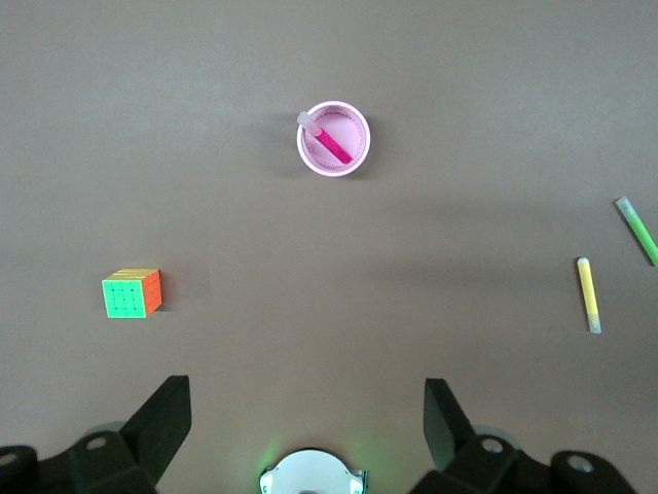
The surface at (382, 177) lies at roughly 23.3 in from the camera.
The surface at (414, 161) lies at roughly 23.0 in from the camera.
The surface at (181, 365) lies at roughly 26.7 in from the camera.
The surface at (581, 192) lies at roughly 23.4 in from the camera.
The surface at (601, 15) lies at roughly 20.9 in from the camera.
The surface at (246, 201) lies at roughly 23.8 in from the camera.
